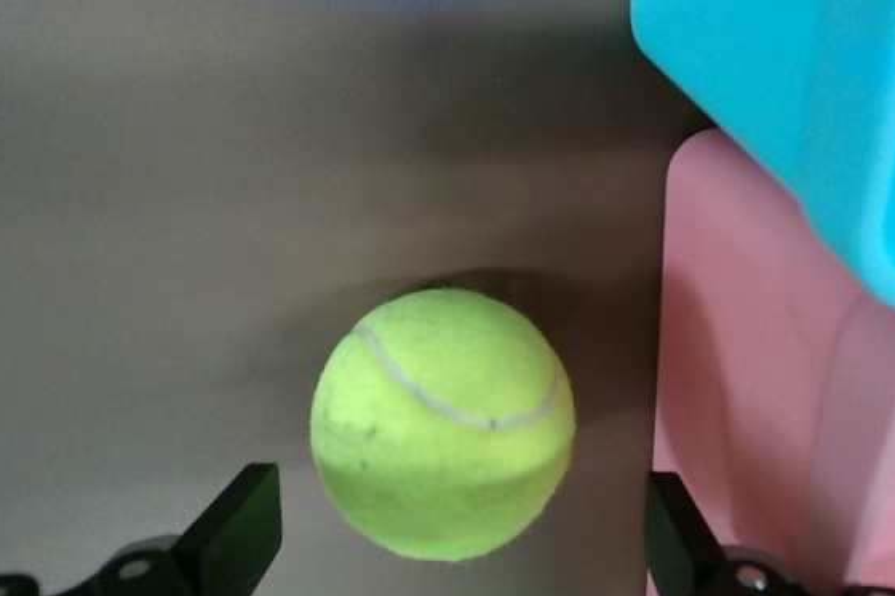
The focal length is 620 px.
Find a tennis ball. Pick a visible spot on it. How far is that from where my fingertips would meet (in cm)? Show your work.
Where the fingertips would meet: at (466, 481), depth ≈ 16.4 cm
Tennis ball: at (445, 406), depth ≈ 13.7 cm
Ahead = object depth - fingertip depth = 13.7 - 16.4 = -2.7 cm
Right of the fingertips ≈ -0.3 cm
Down from the fingertips ≈ -2.7 cm
Total distance = sqrt(ahead^2 + right^2 + down^2) = sqrt((-2.7)^2 + (-0.3)^2 + (-2.7)^2) = 3.8 cm
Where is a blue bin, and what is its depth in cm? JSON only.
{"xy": [828, 10], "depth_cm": 6.6}
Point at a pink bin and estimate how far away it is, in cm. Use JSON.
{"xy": [835, 429], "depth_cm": 9.8}
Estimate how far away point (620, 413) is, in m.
0.210
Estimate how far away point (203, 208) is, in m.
0.154
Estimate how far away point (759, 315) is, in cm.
11.9
